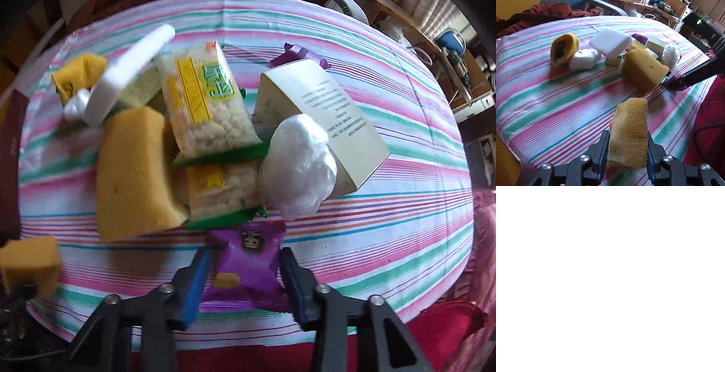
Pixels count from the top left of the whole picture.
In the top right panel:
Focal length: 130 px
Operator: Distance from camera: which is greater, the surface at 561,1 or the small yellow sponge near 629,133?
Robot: surface at 561,1
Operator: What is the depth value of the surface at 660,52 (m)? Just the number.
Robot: 0.293
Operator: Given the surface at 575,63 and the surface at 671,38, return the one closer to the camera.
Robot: surface at 575,63
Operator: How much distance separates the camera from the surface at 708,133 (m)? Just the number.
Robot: 0.156
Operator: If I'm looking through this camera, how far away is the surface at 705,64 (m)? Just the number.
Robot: 0.140
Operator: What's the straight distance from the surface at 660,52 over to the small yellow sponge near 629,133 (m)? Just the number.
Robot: 0.263
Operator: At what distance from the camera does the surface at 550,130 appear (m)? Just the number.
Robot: 0.151
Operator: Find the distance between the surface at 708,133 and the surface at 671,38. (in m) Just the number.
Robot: 0.512
